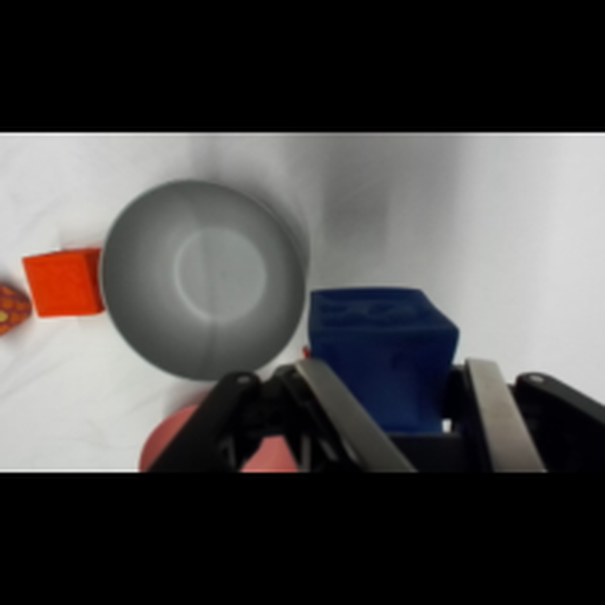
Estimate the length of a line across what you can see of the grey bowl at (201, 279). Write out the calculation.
Actual span ≈ 17.2 cm
Edges: (108, 235), (297, 329)
Span in the image = √((297 - 108)² + (329 - 235)²) = 211 px
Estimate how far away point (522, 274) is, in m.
0.319
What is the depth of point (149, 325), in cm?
30.5
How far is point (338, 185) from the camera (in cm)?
30.4
